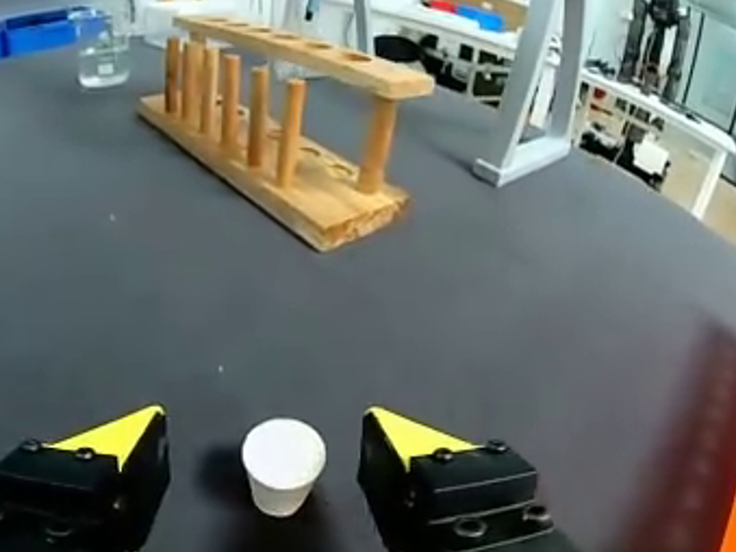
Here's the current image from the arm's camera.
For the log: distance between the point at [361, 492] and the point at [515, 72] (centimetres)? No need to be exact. Approximately 30 centimetres.
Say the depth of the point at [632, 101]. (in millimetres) 1433 millimetres from the camera.
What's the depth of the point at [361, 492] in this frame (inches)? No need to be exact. That's 5 inches.
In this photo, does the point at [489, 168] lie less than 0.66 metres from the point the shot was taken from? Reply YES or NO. YES
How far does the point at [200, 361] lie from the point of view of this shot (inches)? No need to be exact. About 6 inches from the camera.
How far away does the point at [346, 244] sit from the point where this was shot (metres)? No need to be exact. 0.24 metres or so.
